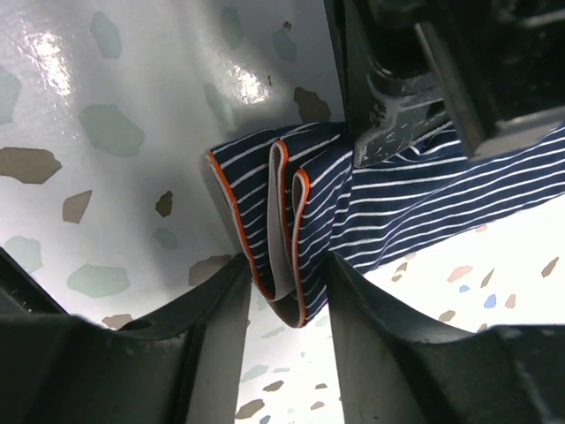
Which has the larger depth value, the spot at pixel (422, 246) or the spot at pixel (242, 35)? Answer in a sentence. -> The spot at pixel (422, 246) is deeper.
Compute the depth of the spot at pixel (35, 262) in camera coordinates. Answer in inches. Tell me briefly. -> About 4.7 inches from the camera.
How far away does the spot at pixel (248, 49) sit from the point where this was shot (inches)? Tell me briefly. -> 4.4 inches from the camera.
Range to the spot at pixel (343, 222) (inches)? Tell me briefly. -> Roughly 5.4 inches from the viewpoint.
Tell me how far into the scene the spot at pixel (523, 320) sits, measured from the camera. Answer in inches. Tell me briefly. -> 11.6 inches.
